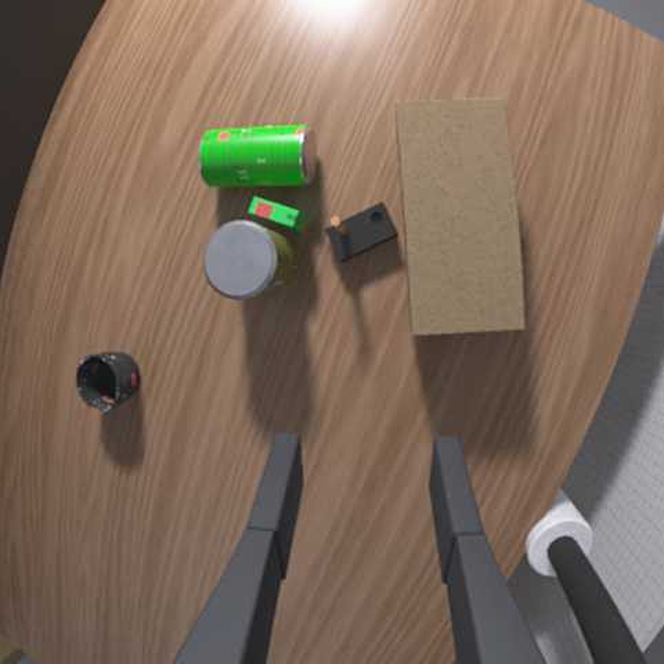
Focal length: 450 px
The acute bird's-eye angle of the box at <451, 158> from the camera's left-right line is 86 deg.
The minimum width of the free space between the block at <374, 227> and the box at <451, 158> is 0.6 centimeters.
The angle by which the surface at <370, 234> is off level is 0 deg.
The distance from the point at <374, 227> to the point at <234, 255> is 15.3 centimeters.
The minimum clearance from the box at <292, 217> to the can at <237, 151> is 2.0 centimeters.
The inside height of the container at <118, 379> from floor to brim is 5.6 centimeters.
